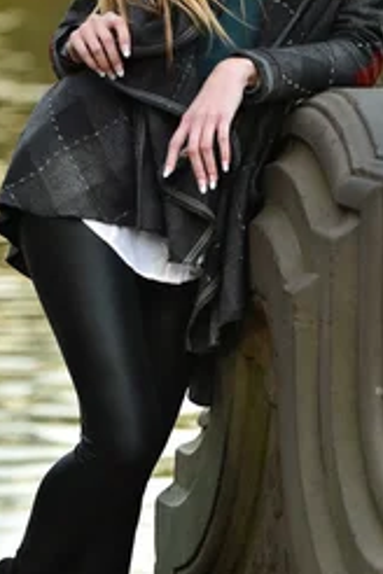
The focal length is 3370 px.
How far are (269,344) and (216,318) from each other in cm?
11

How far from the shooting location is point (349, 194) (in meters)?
4.28

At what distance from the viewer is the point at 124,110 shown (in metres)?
4.80

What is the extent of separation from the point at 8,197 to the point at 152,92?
254 mm

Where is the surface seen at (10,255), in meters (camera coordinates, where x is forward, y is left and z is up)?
(5.01, 0.27, 0.05)

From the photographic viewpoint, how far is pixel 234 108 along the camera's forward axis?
4564 millimetres

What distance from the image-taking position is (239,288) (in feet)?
15.4

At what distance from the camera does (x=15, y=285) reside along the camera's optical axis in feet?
44.4

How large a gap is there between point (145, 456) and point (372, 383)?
0.57 m

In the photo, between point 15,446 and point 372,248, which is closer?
point 372,248

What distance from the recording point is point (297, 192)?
14.7 ft

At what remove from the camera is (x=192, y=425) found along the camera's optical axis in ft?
32.5

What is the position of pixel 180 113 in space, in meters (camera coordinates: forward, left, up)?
(4.72, 0.01, 0.24)

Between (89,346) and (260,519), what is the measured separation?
1.13 feet

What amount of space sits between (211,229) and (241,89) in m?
0.21

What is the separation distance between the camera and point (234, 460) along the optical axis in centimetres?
483

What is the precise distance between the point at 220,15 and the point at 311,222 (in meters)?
0.51

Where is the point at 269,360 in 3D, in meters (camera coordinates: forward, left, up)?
(4.64, -0.11, -0.10)

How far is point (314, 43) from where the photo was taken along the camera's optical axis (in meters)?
4.75

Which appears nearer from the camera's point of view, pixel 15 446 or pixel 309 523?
pixel 309 523
